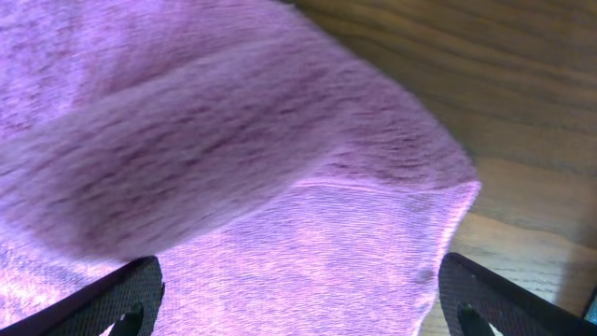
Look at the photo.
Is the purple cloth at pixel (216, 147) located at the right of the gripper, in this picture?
No
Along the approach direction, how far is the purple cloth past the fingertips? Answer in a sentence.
Only counting the approach direction, the purple cloth is forward of the fingertip plane by 4 cm.
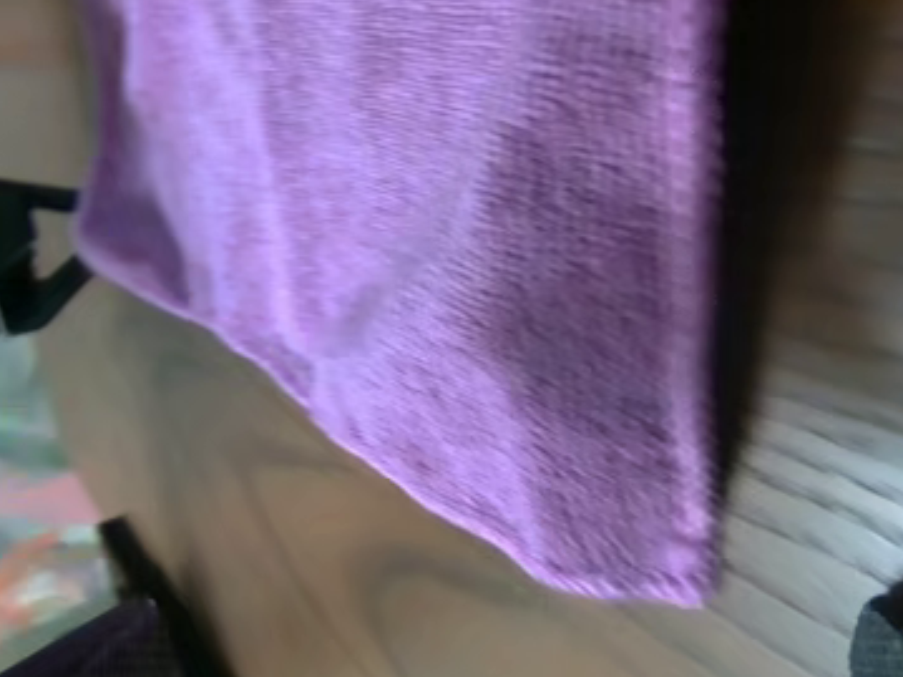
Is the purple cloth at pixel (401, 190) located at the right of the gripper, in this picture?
No
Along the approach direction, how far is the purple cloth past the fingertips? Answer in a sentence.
Only counting the approach direction, the purple cloth is forward of the fingertip plane by 7 cm.
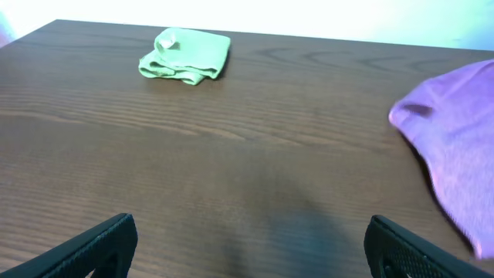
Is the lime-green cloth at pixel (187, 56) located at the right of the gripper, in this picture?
No
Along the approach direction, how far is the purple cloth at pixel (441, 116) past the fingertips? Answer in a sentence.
Only counting the approach direction, the purple cloth at pixel (441, 116) is forward of the fingertip plane by 25 cm.
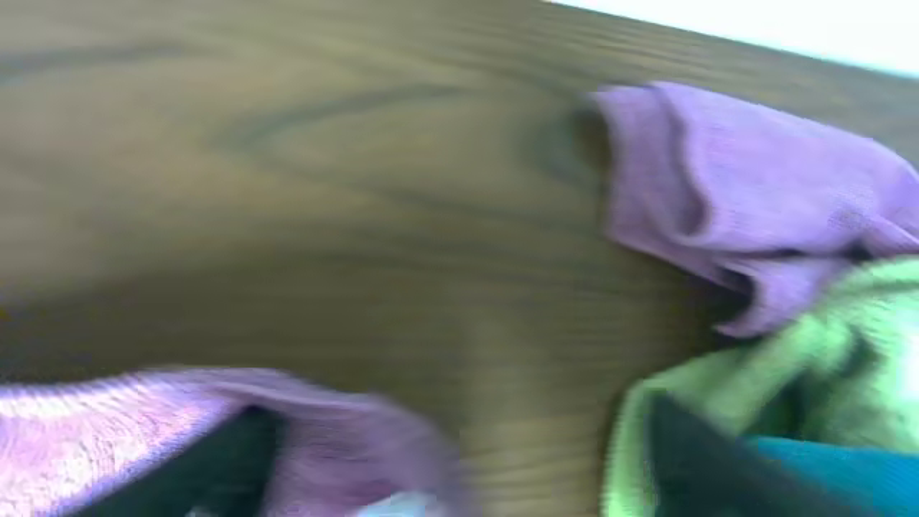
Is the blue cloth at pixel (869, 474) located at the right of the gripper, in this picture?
Yes
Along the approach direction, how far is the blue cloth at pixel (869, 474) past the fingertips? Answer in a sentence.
Only counting the approach direction, the blue cloth at pixel (869, 474) is forward of the fingertip plane by 3 cm.
